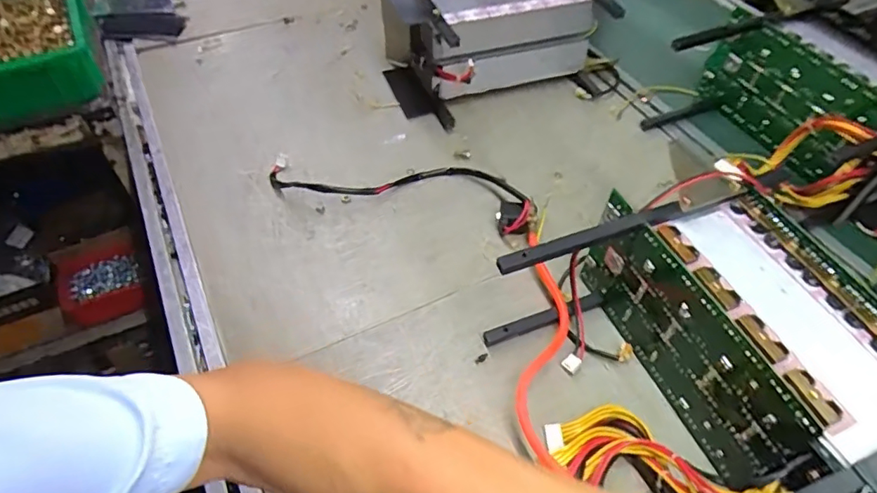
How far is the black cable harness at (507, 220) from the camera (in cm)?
62.3
